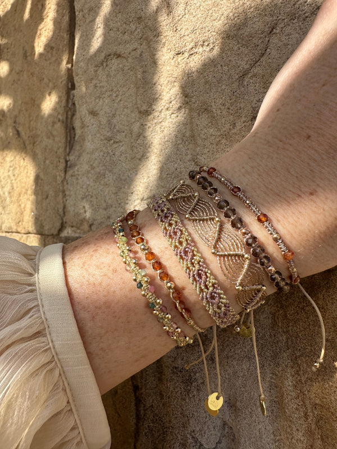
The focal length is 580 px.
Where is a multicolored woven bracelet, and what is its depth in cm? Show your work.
Pixel: (192, 262)
Endpoints: (154, 198), (228, 324)
Apparent size = √((228 − 154)² + (324 − 198)²) = 146 px
Physical size ≈ 5.7 cm
Distance = focal length × physical size ÷ apparent size = 580 × 5.7 ÷ 146 = 22.6 cm
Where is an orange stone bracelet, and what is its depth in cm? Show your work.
Pixel: (160, 270)
Endpoints: (126, 215), (197, 331)
Apparent size = √((197 − 126)² + (331 − 215)²) = 136 px
Physical size ≈ 5.3 cm
Distance = focal length × physical size ÷ apparent size = 580 × 5.3 ÷ 136 = 22.6 cm
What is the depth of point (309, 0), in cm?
27.6
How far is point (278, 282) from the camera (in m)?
0.229
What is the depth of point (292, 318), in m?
0.272
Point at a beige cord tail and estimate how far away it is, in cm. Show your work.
Pixel: (258, 372)
Endpoints: (250, 310), (264, 416)
Apparent size = √((264 − 250)² + (416 − 310)²) = 107 px
Physical size ≈ 4.6 cm
Distance = focal length × physical size ÷ apparent size = 580 × 4.6 ÷ 107 = 24.9 cm
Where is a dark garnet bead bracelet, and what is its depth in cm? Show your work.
Pixel: (241, 229)
Endpoints: (196, 170), (287, 292)
Apparent size = √((287 − 196)² + (292 − 170)²) = 152 px
Physical size ≈ 5.9 cm
Distance = focal length × physical size ÷ apparent size = 580 × 5.9 ÷ 152 = 22.5 cm
